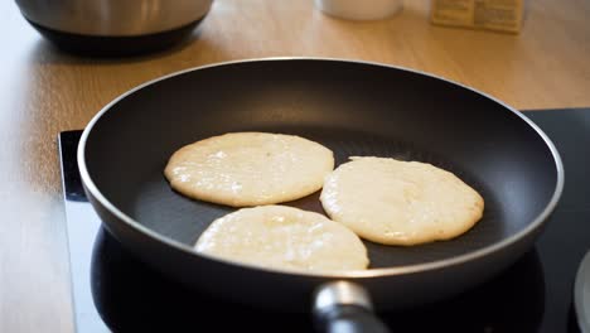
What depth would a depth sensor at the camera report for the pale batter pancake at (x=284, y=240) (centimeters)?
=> 76.2 cm.
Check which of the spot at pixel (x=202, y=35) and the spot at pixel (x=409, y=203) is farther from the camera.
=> The spot at pixel (x=202, y=35).
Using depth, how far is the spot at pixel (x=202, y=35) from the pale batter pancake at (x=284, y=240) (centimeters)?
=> 37.4 cm.
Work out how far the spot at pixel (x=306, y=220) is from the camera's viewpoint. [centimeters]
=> 78.6 cm.
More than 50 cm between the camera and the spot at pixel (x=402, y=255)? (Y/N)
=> Y.
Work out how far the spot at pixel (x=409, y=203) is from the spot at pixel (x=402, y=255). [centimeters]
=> 5.4 cm.
